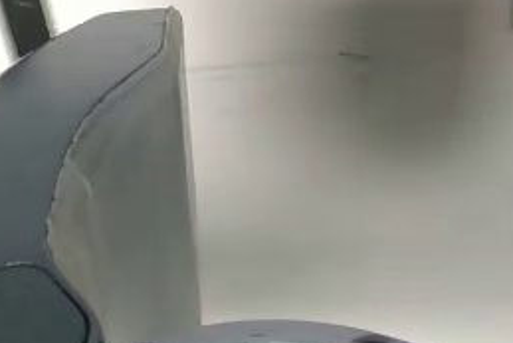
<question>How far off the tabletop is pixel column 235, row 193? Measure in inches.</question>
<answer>Its height is 0.0 inches.</answer>
